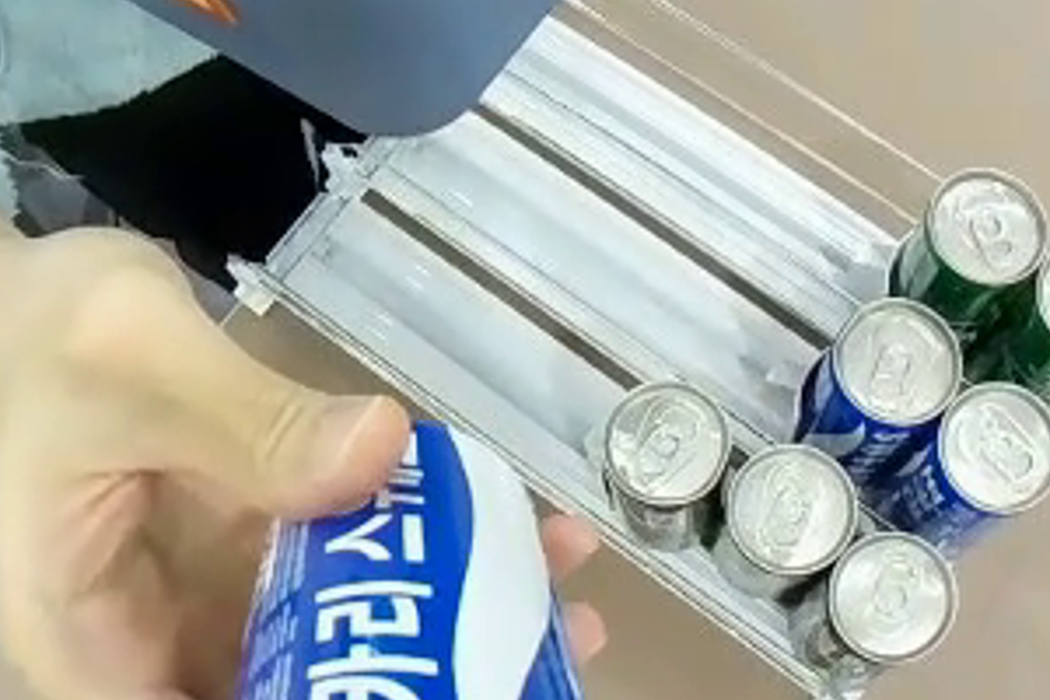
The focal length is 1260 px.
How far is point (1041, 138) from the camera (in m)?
0.629
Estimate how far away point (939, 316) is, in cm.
51.8
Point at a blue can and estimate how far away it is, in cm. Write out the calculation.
Position in the image: (880, 386)
Edges: (831, 349), (929, 423)
Size in the image = √((929 − 831)² + (423 − 349)²) = 123 px
True size ≈ 4.8 cm
Depth = focal length × true size ÷ size in the image = 1260 × 4.8 ÷ 123 = 49.2 cm
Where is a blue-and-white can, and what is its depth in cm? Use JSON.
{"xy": [988, 463], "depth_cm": 45.5}
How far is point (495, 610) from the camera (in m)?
0.154
